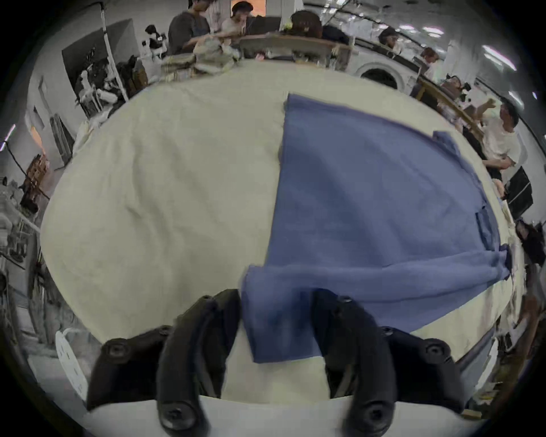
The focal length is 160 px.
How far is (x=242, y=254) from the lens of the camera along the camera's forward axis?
12.7cm

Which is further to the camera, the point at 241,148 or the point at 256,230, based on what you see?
the point at 241,148

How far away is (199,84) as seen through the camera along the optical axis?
1.049 feet

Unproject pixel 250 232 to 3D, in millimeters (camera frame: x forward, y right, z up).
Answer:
(135, -19, -11)

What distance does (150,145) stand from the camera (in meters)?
0.19

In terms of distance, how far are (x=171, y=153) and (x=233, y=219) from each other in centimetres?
14.3

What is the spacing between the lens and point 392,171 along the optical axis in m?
0.18

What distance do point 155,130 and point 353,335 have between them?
1.187 feet

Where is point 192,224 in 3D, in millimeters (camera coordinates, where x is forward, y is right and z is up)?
(136, -74, -5)

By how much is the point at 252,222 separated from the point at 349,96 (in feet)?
1.33

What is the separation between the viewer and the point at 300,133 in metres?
0.20

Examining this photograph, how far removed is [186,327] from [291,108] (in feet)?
1.01

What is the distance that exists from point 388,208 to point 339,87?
41.8cm

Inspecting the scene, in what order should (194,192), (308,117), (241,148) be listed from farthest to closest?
1. (308,117)
2. (241,148)
3. (194,192)

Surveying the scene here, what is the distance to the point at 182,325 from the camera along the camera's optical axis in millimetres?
63

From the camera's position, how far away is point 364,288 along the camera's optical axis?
13.3 centimetres

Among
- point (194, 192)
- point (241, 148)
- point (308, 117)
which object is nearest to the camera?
point (194, 192)

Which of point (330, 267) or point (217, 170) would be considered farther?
point (217, 170)

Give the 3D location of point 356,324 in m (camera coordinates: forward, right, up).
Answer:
(0.067, 0.044, -0.056)

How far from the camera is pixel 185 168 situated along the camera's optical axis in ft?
0.55

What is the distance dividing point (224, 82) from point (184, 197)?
0.39 m

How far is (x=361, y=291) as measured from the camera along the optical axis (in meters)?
0.13
